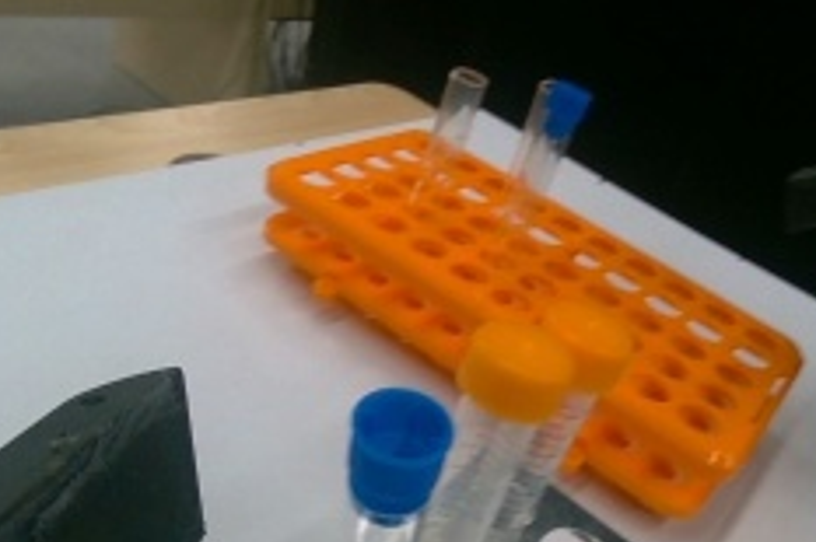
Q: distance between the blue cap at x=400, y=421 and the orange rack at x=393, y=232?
Around 235 mm.

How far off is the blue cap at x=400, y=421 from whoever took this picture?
Around 124 mm.

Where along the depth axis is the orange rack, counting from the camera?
Around 346 mm.

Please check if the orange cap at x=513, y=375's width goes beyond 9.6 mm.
Yes.

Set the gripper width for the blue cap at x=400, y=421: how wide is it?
Around 14 mm.

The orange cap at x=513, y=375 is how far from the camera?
Around 141 mm.

